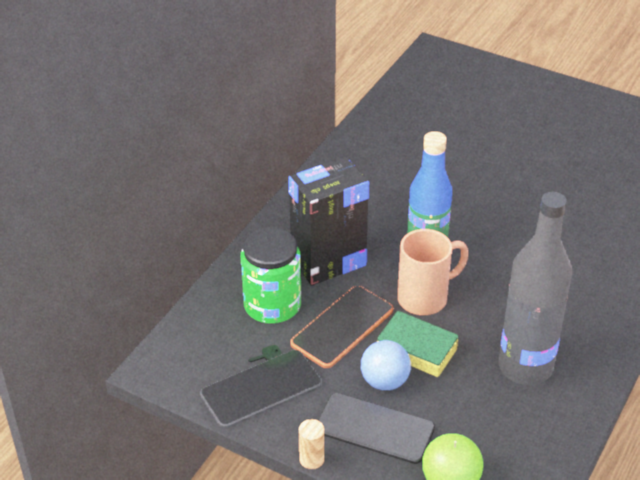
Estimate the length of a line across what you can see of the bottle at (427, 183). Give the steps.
Physical size ≈ 5.4 cm
Edge pixels: (413, 182), (450, 185)
Apparent size = √((450 - 413)² + (185 - 182)²) = 37 px
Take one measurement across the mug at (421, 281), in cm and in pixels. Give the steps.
Physical size ≈ 12.0 cm
Edge pixels: (409, 311), (441, 234)
Apparent size = √((441 - 409)² + (311 - 234)²) = 83 px
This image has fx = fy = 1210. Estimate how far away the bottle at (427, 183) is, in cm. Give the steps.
Distance = focal length · physical size / apparent size = 1210 · 5.4 / 37 = 176.6 cm
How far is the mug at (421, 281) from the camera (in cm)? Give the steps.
Distance = focal length · physical size / apparent size = 1210 · 12.0 / 83 = 174.9 cm
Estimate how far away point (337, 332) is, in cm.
170.6
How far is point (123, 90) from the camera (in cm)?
180.3
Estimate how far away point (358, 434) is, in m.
1.573
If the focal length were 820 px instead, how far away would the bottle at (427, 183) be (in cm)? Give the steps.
Distance = focal length · physical size / apparent size = 820 · 5.4 / 37 = 119.7 cm
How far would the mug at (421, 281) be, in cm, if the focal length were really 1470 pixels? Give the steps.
Distance = focal length · physical size / apparent size = 1470 · 12.0 / 83 = 212.5 cm
